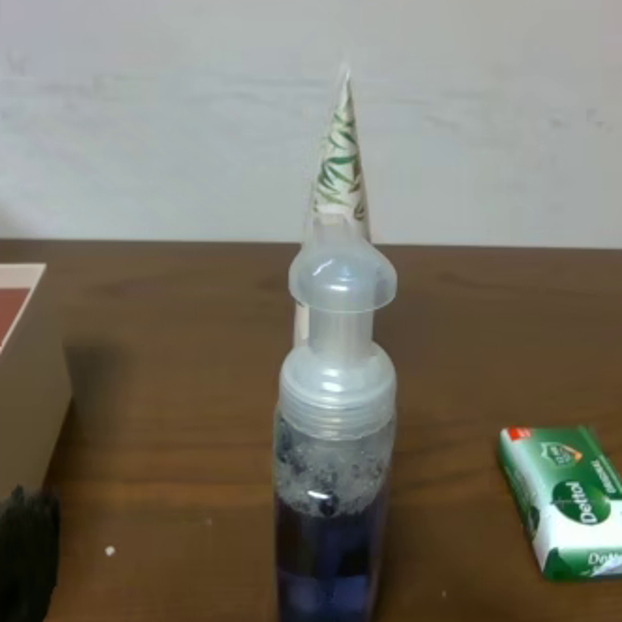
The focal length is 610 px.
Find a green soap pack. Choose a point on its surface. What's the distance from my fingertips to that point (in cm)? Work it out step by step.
Where the fingertips would meet: pixel (354, 544), depth: about 9.5 cm
Green soap pack: pixel (592, 533), depth: about 28.1 cm
Ahead = object depth - fingertip depth = 28.1 - 9.5 = 18.6 cm
Right of the fingertips: about 11.0 cm
Down from the fingertips: about 6.4 cm
Straight-line distance = sqrt(ahead^2 + right^2 + down^2) = sqrt(18.6^2 + 11.0^2 + 6.4^2) = 22.5 cm
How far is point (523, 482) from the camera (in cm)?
31.5
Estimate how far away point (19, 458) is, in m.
0.276
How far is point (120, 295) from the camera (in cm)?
50.4
